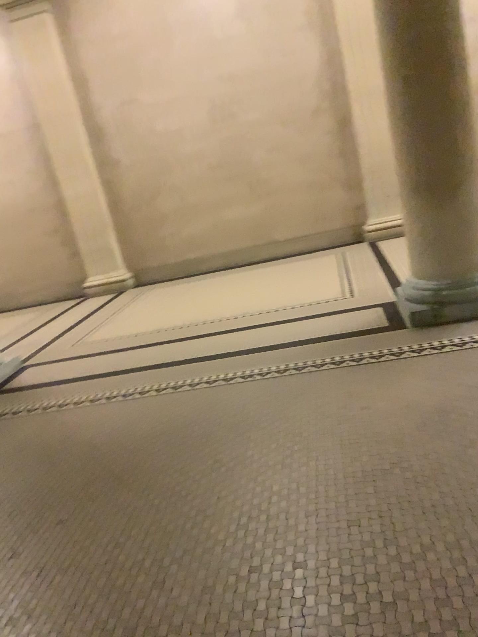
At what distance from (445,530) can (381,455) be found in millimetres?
544

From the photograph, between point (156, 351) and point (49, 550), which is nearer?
point (49, 550)

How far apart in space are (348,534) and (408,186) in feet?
8.41

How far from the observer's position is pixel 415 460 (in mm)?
2242

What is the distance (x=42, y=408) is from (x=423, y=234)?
3.04 metres

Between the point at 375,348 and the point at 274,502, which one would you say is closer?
the point at 274,502

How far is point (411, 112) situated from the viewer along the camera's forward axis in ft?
11.6

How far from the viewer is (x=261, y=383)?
3.45 m

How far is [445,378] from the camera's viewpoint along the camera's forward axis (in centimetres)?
291

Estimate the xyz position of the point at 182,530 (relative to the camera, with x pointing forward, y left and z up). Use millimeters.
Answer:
(2145, 227, -884)

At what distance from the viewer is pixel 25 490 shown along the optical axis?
9.14ft

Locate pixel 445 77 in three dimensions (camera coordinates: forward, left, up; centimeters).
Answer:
(344, -135, 152)

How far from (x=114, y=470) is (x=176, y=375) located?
1.26 meters

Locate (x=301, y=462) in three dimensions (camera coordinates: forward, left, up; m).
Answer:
(2.43, -0.29, -0.69)

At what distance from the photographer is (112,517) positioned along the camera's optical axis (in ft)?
7.68

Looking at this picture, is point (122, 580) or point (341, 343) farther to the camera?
point (341, 343)

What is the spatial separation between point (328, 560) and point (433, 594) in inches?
13.9

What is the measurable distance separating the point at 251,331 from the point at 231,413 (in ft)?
5.01

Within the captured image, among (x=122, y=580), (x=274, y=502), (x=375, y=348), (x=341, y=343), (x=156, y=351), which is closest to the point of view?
(x=122, y=580)

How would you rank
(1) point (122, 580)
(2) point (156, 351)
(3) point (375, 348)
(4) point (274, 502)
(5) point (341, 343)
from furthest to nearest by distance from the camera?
(2) point (156, 351), (5) point (341, 343), (3) point (375, 348), (4) point (274, 502), (1) point (122, 580)

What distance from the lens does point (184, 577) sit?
188 centimetres

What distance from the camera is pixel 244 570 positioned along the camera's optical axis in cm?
185

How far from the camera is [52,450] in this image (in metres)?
3.19
